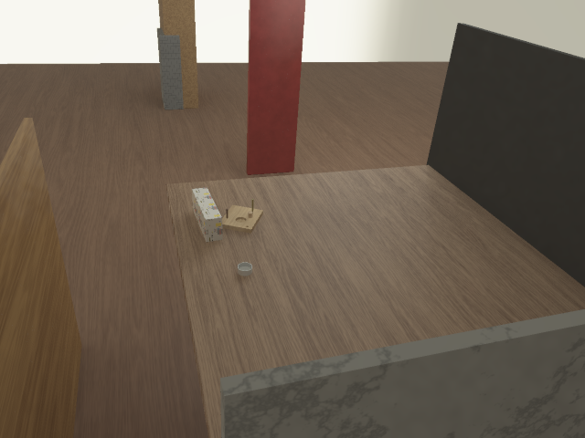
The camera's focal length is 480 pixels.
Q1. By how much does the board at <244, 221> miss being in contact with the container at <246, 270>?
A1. Approximately 15.0 cm

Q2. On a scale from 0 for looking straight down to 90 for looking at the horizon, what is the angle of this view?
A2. Approximately 60 degrees

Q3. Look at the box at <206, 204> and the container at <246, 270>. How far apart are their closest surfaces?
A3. Approximately 12.8 cm

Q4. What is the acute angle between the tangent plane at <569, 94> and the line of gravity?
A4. Approximately 0 degrees

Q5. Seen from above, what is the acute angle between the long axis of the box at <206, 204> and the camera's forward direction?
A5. Approximately 23 degrees

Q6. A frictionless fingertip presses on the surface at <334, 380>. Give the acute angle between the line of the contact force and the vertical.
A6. Approximately 90 degrees

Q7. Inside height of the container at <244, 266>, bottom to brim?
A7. Approximately 1.1 cm

